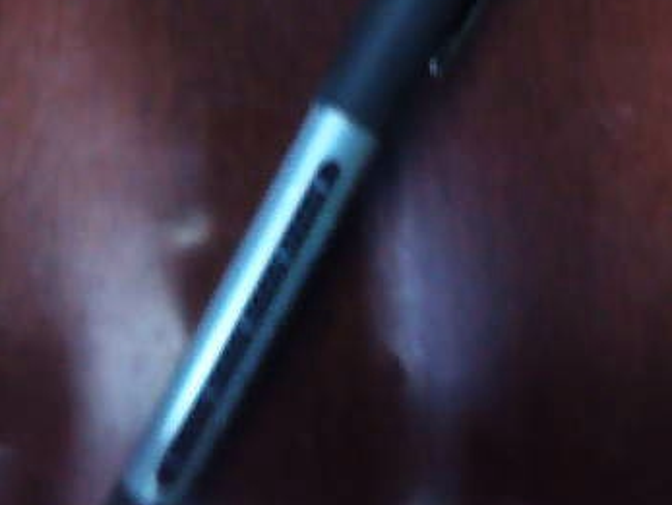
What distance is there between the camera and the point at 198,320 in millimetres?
120

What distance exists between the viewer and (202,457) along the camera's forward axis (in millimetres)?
113

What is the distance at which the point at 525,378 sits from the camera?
0.121 metres

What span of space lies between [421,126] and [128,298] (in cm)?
4.6

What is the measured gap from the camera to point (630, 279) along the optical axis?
0.393 ft

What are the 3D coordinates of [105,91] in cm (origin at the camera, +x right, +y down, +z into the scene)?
(-3.1, -2.2, 11.6)

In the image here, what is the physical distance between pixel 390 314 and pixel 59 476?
0.050 m

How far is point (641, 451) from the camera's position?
0.122m

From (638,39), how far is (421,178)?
0.112 feet

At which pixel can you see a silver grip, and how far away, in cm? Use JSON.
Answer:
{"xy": [270, 283], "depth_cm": 10.8}

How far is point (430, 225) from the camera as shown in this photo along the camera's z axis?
0.119 m

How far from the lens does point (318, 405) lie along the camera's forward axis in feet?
0.398

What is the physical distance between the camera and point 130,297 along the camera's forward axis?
0.391 feet

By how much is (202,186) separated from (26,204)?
0.078ft

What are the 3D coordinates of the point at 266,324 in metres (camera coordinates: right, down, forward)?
(-0.009, 0.009, 0.109)
